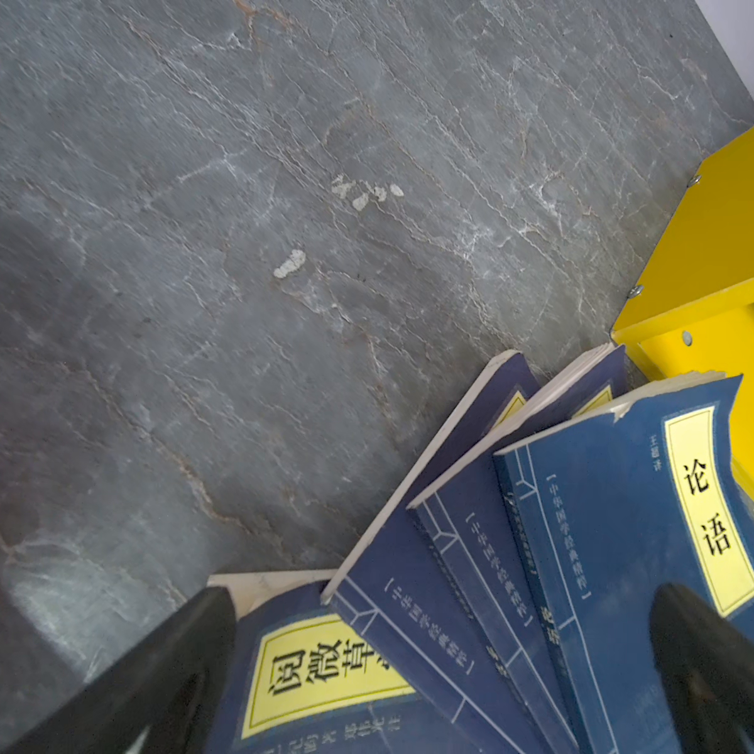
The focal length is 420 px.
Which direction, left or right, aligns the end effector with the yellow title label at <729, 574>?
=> Looks like right.
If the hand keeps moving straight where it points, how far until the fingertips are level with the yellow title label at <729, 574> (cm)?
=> Something like 8.0 centimetres.
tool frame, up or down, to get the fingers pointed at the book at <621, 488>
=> Move the gripper down.
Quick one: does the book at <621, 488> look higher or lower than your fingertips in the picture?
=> The book at <621, 488> is higher in the picture.
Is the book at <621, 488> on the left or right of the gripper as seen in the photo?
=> My answer: right.
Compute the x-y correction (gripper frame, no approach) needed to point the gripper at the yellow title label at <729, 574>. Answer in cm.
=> Shift 14.6 centimetres right and 8.7 centimetres down.
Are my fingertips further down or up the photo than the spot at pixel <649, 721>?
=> In the photo, the fingertips appear further up.
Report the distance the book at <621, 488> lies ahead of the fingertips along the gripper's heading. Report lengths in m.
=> 0.083 metres ahead.
